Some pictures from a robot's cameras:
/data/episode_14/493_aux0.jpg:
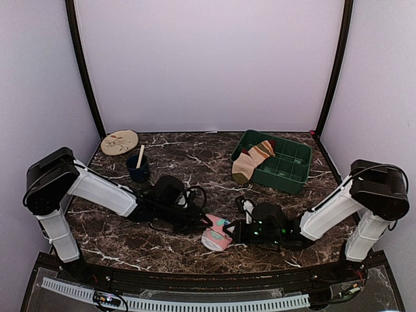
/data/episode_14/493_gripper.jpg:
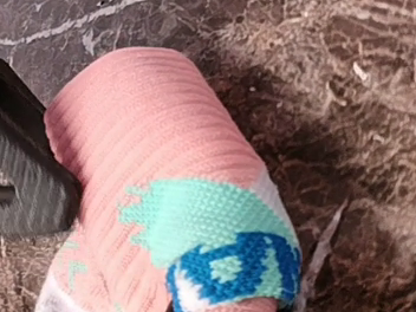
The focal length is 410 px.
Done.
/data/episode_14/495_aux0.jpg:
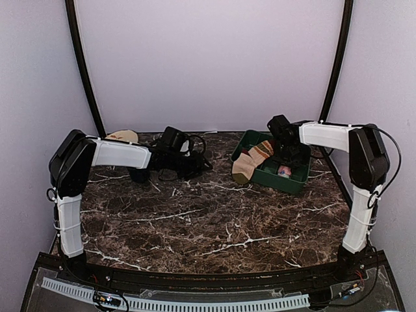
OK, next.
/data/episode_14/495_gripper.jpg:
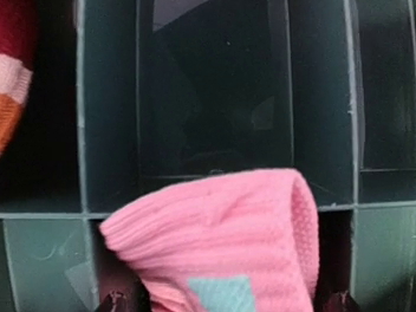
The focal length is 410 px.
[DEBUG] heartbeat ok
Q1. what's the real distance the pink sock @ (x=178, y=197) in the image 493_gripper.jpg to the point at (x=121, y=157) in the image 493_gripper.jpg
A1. 0.8 in

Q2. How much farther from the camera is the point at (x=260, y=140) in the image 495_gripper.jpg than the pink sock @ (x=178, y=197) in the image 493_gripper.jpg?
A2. 2.5 in

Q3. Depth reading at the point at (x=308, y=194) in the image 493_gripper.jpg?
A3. 4.2 in

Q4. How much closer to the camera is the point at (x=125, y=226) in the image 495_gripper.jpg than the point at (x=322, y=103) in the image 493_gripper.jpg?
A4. 1.0 in

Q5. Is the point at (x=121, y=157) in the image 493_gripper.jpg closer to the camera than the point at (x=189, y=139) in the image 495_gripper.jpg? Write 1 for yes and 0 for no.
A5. 1

